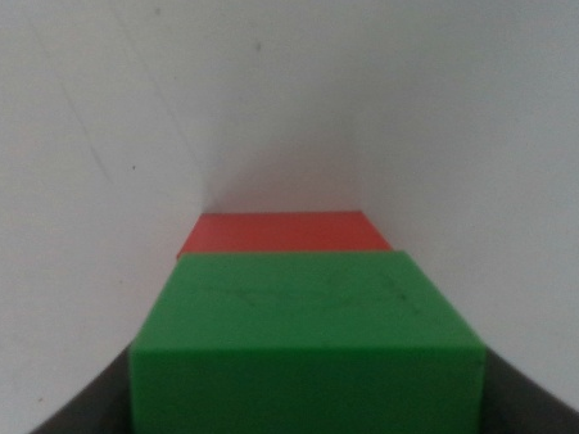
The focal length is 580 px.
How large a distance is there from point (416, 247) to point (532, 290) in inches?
1.51

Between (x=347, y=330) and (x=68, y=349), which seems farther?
(x=68, y=349)

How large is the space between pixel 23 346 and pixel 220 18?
0.116 meters

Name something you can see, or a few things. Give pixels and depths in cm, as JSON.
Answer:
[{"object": "green cube", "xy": [306, 347], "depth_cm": 9.2}, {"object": "red cube", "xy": [283, 229], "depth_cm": 16.4}]

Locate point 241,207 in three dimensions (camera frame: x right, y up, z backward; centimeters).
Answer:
(-1.4, 0.3, -17.5)

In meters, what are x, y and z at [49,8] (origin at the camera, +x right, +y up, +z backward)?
(-0.067, 0.058, -0.163)

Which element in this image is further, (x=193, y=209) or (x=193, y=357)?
(x=193, y=209)

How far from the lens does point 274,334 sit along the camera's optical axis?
0.316 feet

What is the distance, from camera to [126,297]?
180 mm

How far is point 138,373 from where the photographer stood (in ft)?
0.289

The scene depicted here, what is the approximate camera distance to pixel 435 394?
3.71 inches

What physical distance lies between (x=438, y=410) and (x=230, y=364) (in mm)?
34

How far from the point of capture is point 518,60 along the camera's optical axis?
0.168 metres

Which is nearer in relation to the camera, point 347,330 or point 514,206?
point 347,330

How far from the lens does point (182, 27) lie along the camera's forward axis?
165 mm

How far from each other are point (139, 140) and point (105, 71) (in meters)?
0.021

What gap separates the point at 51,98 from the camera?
0.167m

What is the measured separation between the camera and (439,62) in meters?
0.167
